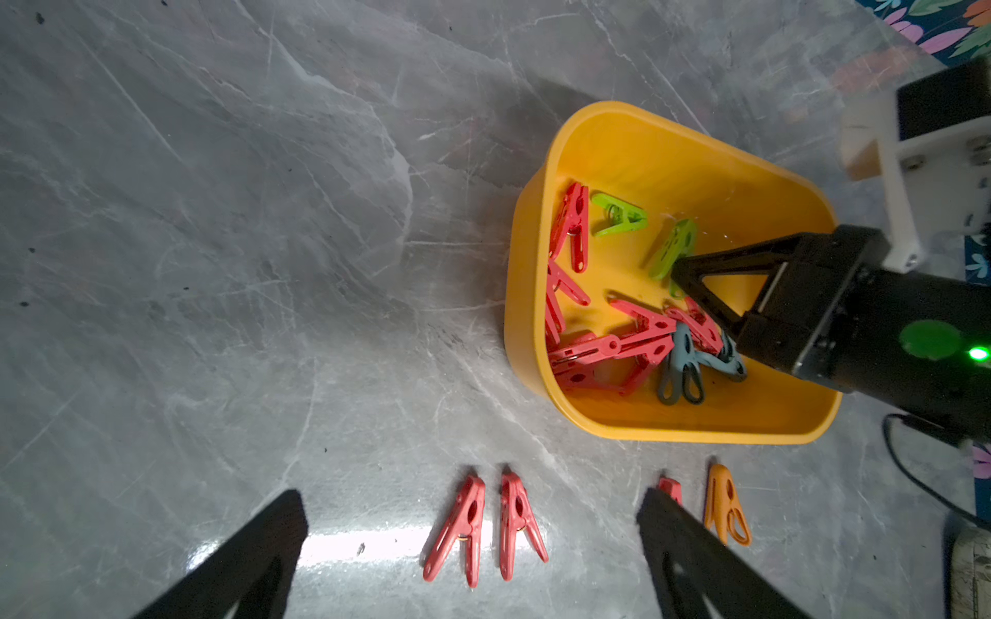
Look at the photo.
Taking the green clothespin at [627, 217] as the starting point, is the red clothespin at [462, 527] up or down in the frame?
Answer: down
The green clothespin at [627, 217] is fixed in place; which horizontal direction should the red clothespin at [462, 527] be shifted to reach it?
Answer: right
